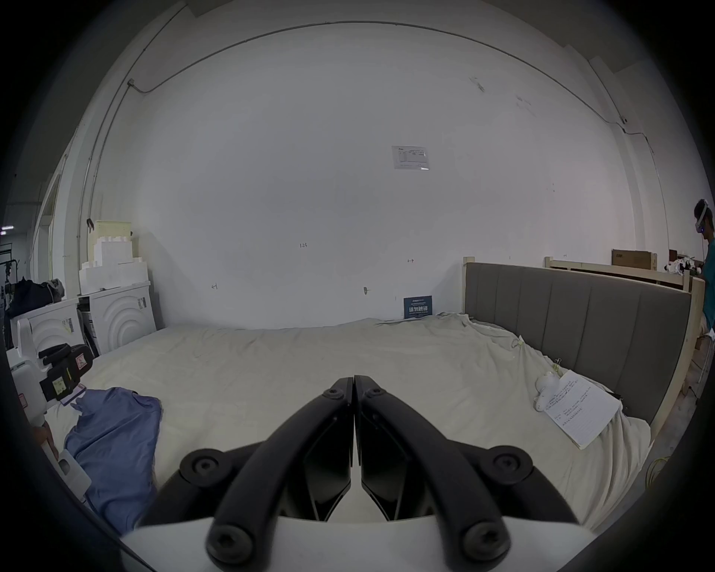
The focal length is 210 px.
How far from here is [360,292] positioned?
1.23 m

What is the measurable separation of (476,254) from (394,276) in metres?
0.56

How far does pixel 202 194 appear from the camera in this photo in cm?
110.5

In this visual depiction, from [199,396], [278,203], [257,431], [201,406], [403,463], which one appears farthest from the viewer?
[278,203]

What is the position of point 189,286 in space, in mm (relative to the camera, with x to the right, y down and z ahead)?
(-1192, 1, 1189)

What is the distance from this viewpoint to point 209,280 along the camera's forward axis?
118.9cm

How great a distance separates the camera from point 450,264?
48.04 inches

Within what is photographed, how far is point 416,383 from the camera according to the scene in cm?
55.1

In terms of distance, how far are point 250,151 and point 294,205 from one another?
52.8 centimetres

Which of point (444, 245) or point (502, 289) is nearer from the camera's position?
point (502, 289)

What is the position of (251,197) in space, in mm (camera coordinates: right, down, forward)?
(-654, -546, 1129)

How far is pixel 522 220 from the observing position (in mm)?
1189

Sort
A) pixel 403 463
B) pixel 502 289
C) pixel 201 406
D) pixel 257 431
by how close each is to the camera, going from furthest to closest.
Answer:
1. pixel 502 289
2. pixel 201 406
3. pixel 257 431
4. pixel 403 463

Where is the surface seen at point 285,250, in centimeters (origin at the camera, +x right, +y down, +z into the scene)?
(-42.4, -20.9, 118.2)

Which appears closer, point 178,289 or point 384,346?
point 384,346

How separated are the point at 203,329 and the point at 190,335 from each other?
0.14m

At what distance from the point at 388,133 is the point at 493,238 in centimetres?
95.8

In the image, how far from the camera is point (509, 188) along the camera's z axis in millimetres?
1154

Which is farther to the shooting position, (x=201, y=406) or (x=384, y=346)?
(x=384, y=346)

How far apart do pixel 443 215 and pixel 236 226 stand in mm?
1285

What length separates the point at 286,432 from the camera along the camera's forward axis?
5.8 centimetres

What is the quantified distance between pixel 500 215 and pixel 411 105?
3.166 ft

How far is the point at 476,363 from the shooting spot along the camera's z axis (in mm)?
584
